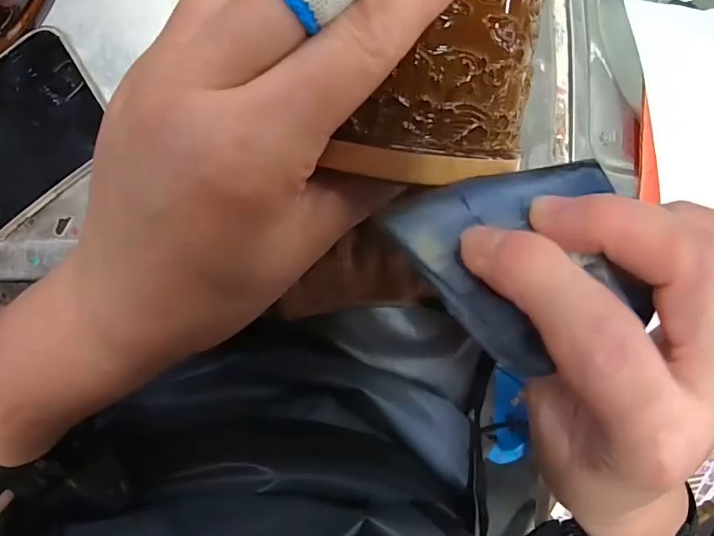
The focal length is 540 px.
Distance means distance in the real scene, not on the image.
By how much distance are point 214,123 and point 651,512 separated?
226 millimetres

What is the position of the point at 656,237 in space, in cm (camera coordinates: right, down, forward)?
(7.0, -0.8, 11.1)

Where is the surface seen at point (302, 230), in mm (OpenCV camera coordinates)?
(-15, -11, 150)

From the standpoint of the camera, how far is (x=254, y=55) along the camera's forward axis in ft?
0.363

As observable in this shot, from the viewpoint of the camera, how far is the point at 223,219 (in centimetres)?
12.2

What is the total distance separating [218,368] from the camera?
0.318 m

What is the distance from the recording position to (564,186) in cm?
15.6

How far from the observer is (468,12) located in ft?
0.435

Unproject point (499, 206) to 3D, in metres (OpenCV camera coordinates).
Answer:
(0.040, -0.017, 0.146)

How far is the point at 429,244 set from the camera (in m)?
0.138

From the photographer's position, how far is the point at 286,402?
1.006ft

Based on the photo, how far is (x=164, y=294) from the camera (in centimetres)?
13.5

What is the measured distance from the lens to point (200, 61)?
11.2cm
